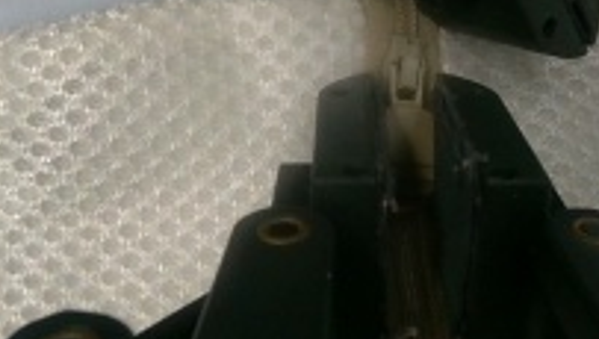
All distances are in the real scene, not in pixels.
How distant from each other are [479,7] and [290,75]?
3.7 cm

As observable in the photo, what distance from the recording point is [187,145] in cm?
11.4

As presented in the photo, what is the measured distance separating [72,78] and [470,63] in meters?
0.069

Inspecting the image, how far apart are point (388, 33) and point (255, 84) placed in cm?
2.6

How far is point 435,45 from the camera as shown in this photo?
0.100m

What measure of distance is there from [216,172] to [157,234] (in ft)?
0.049

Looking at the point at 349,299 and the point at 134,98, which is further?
the point at 134,98

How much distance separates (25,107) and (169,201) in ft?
0.100

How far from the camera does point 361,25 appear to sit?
102 mm

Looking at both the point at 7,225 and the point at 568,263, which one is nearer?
the point at 568,263

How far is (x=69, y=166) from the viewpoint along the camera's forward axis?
0.116m

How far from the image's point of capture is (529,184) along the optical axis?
0.065 metres

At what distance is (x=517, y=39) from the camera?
87 millimetres

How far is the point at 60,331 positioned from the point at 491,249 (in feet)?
0.139

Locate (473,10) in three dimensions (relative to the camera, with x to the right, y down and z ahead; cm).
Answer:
(2.5, -2.3, 8.9)

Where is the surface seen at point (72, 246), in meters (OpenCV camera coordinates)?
(-0.040, 0.013, 0.117)

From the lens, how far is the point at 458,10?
8.9 cm

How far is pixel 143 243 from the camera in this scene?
0.380ft

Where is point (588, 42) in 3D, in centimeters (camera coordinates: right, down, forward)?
(4.5, -2.0, 9.6)

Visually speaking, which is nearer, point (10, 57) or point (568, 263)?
point (568, 263)

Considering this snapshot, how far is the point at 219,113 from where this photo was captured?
11.4cm
